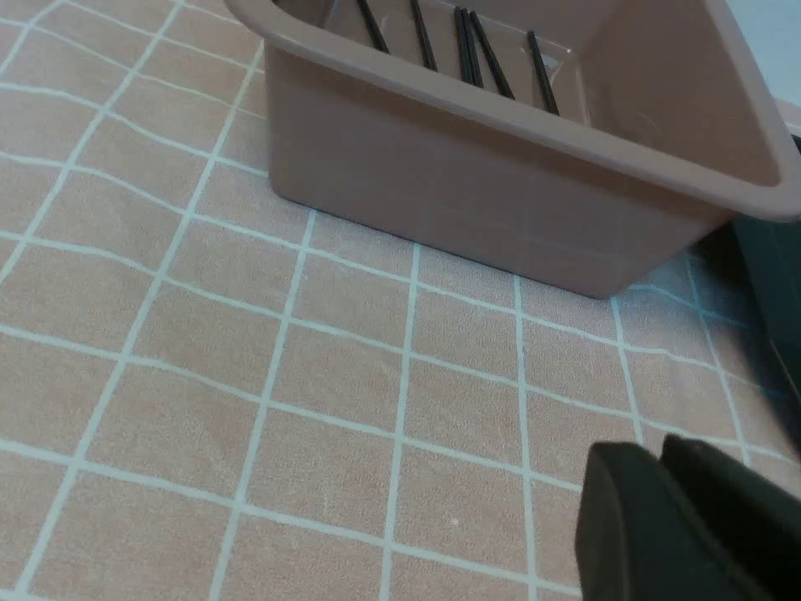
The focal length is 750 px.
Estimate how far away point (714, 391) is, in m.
0.33
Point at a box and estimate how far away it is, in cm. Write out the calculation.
Pixel: (489, 209)
Edges: (268, 148), (796, 148)
Size in the image = 796 - 268 = 528 px
Actual size: about 20.1 cm
Distance = focal length * actual size / size in the image = 750 * 20.1 / 528 = 28.6 cm
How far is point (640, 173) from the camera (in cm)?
25.1
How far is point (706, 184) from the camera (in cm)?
25.4
